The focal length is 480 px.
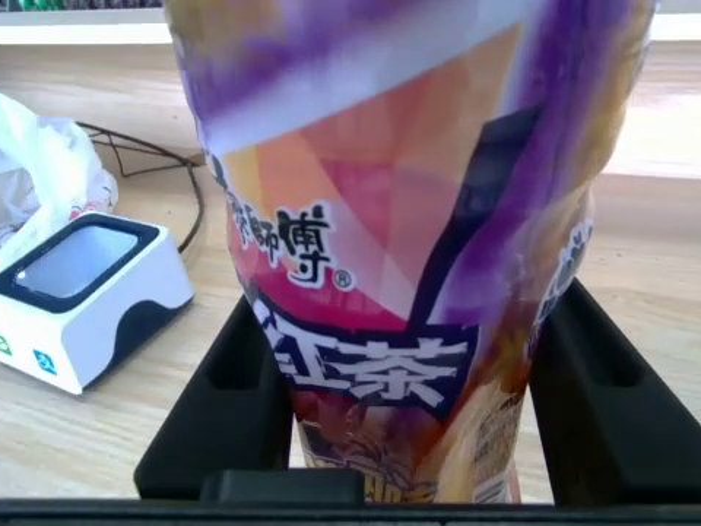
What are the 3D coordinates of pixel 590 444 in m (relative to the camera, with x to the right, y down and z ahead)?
(0.037, 0.028, 0.072)

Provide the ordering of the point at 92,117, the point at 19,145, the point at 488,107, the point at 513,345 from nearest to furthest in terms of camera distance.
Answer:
the point at 488,107, the point at 513,345, the point at 19,145, the point at 92,117

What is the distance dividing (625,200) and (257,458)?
0.482m

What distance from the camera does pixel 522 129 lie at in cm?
5.4

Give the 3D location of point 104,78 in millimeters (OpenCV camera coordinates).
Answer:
(-334, -252, 668)

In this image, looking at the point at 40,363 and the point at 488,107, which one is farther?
the point at 40,363

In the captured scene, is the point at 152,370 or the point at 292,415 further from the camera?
the point at 152,370

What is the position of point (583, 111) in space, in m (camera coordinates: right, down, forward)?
(0.028, -0.018, 0.055)

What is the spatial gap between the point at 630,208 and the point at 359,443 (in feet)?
1.473

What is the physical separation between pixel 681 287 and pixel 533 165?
36.8 cm

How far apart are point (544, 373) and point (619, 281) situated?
0.316m

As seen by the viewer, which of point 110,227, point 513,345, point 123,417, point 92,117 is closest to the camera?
point 513,345

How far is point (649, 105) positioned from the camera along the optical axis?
0.450 meters

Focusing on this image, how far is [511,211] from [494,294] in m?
0.014

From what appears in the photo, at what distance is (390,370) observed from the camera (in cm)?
7.5

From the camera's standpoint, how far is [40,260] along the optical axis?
1.163 ft

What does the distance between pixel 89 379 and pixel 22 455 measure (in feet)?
0.174

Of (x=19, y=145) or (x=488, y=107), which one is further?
(x=19, y=145)

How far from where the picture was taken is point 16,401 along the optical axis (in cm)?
32.8

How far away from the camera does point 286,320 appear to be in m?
0.075

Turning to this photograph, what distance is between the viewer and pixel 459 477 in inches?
3.72

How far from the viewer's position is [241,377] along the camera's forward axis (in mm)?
88

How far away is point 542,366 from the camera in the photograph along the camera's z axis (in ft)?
0.312
